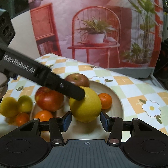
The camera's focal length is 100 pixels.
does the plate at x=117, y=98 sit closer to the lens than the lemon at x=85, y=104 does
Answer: no
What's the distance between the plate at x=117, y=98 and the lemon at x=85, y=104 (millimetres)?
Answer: 98 mm
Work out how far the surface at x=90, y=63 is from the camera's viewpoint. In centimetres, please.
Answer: 87.9 cm
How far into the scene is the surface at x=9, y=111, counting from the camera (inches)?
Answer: 7.1 in
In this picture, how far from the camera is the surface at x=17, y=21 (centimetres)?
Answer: 77.6 cm
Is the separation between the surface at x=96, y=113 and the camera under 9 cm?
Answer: no
